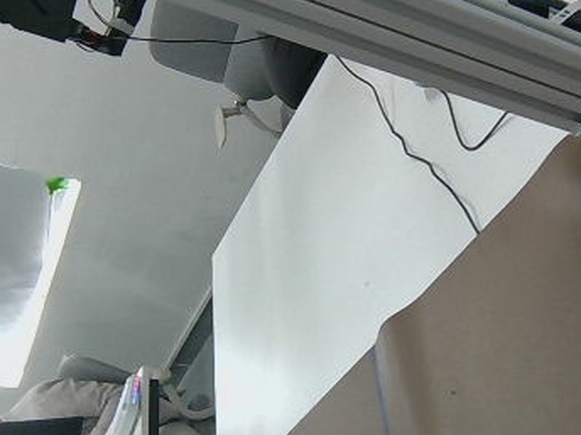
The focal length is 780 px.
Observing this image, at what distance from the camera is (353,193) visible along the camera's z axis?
1200 mm

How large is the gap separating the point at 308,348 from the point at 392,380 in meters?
0.476

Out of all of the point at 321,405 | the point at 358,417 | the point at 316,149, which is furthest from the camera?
the point at 316,149

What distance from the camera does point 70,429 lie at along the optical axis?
6.909 ft

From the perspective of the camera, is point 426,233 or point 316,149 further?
point 316,149

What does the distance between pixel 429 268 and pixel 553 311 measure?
0.374 metres

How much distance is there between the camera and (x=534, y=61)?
1.653 feet

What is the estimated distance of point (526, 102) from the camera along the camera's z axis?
52.8 cm

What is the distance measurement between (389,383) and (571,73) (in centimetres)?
39.4

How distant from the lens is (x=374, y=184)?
1144mm

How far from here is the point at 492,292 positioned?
659mm

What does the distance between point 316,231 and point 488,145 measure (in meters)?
0.471

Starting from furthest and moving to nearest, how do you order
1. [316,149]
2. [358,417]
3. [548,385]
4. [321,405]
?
[316,149]
[321,405]
[358,417]
[548,385]

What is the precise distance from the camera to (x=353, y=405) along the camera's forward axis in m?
0.852

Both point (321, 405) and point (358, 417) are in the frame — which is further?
point (321, 405)

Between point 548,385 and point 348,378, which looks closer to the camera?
point 548,385

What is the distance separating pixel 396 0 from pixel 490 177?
17.95 inches

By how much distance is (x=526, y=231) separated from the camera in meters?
0.633

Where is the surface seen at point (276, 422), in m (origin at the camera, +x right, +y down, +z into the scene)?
(-0.024, 0.345, 1.309)

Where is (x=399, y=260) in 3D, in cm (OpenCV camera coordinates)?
(14.5, 5.7, 103.3)

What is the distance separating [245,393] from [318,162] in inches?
18.01

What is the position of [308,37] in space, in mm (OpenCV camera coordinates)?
(11, -107, 471)

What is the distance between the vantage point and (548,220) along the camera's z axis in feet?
1.996
